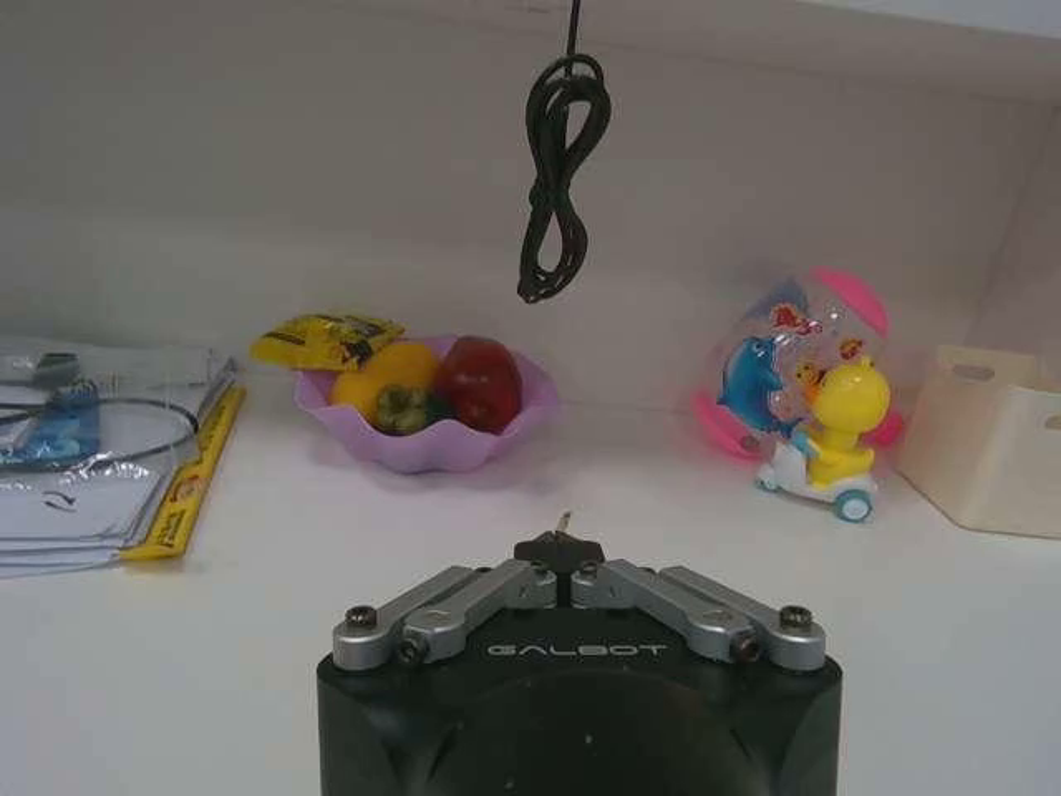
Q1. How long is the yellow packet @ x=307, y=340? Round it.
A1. 11cm

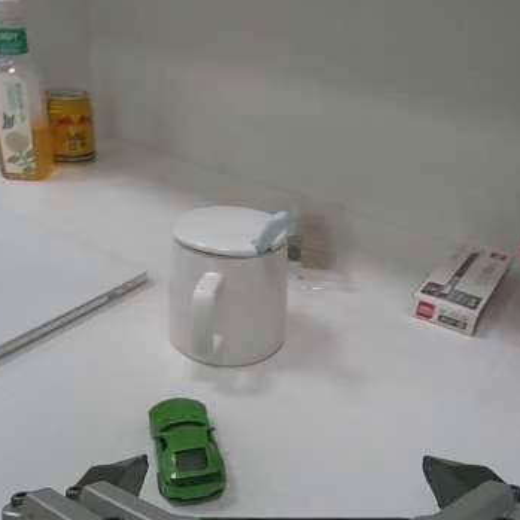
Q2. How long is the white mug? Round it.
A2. 12cm

